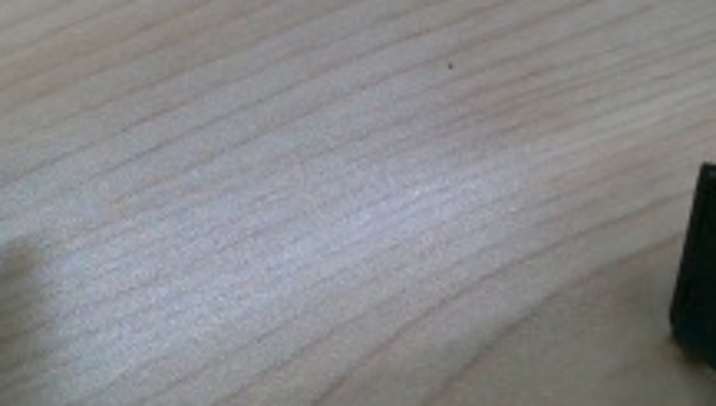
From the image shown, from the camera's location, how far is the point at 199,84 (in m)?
0.109

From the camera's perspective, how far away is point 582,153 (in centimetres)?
11.2

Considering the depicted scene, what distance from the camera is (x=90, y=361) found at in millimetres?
92

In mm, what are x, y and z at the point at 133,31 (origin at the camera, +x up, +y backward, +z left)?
(28, -111, 36)

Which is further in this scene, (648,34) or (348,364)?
(648,34)

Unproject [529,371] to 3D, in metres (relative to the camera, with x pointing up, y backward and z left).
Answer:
(-0.022, -0.099, -0.022)

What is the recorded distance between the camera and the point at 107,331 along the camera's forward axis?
94mm

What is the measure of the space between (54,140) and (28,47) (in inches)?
0.70

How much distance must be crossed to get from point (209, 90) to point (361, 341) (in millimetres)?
44

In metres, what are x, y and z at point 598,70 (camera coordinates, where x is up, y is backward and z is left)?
(0.021, -0.118, -0.038)

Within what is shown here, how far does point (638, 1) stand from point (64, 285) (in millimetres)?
102

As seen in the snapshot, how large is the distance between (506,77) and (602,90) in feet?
0.049

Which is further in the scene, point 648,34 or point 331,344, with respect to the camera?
point 648,34

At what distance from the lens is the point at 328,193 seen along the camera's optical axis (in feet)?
0.344

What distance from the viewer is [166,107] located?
4.20 inches

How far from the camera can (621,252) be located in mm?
107

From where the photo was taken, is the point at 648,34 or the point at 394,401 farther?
the point at 648,34

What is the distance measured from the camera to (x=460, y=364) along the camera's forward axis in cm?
9.8

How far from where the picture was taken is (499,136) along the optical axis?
112 millimetres

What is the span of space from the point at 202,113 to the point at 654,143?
69 mm
